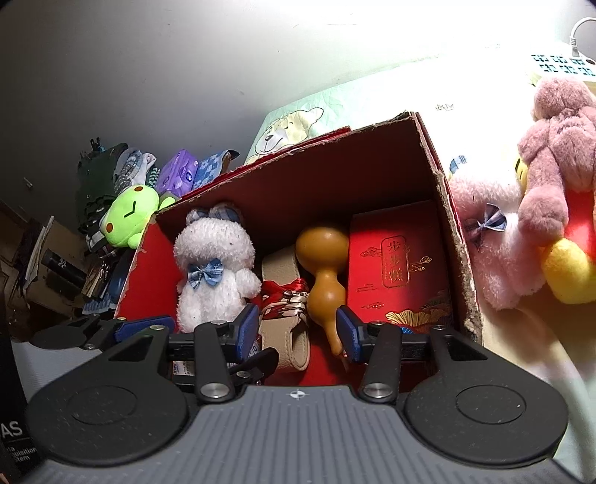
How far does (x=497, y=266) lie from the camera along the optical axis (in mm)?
168

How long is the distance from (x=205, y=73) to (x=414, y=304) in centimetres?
64.6

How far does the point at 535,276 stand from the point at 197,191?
0.302 m

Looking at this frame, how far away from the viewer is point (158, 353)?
6.9cm

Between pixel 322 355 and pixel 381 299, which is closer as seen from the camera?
pixel 381 299

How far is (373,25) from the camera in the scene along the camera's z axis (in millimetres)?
403

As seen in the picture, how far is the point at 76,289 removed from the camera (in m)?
0.788

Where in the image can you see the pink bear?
(555, 164)

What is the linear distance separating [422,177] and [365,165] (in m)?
0.050

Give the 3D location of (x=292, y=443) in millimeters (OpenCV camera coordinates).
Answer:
(-1, 37, 41)

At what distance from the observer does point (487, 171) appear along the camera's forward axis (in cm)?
17.1

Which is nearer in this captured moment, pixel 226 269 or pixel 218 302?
pixel 218 302

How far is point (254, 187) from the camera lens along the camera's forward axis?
24.6 centimetres

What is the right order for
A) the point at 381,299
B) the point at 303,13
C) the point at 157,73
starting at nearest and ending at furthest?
the point at 381,299
the point at 303,13
the point at 157,73

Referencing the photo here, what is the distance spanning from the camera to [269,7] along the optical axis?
0.397 meters

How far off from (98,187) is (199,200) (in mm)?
516

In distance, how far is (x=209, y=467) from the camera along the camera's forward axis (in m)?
0.034

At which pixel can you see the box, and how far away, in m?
[453, 238], 0.114 m

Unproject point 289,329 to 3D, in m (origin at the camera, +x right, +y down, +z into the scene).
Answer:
(-0.009, 0.075, 0.230)
